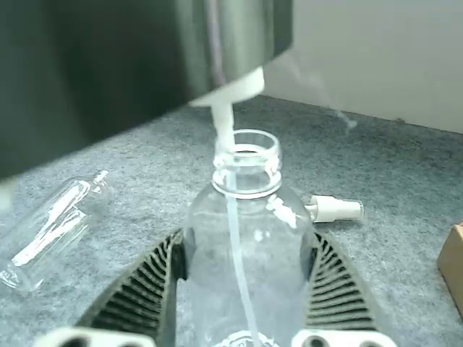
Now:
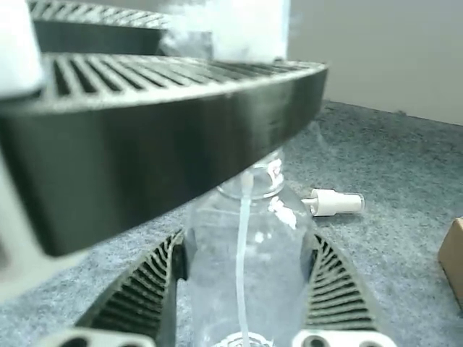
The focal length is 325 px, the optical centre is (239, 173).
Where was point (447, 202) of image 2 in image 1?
[446, 209]
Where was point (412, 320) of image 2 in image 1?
[411, 327]
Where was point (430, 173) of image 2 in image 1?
[429, 180]
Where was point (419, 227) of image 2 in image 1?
[418, 234]
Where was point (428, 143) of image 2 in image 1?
[427, 150]
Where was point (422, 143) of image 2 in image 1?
[420, 150]
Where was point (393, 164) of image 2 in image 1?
[392, 171]
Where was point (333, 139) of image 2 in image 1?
[333, 146]
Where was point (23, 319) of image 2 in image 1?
[23, 324]
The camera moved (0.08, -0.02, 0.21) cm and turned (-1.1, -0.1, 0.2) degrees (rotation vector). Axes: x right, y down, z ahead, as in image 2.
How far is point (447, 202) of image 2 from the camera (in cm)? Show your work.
In image 1: (446, 209)
Lens distortion: small
Corrected for the turn = (446, 209) rotated by (1.1, 0.1, -0.2) degrees = (447, 202)
Shift in x = 447 - 447 = 0 px, too small to triangulate
Depth by eye: about 29.3 cm
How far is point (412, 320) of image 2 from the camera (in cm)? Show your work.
In image 1: (411, 327)
Lens distortion: small
Corrected for the turn = (411, 327) rotated by (1.1, 0.1, -0.2) degrees = (411, 319)
Shift in x = 411 - 412 = -1 px, too small to triangulate
Depth by eye: about 20.9 cm
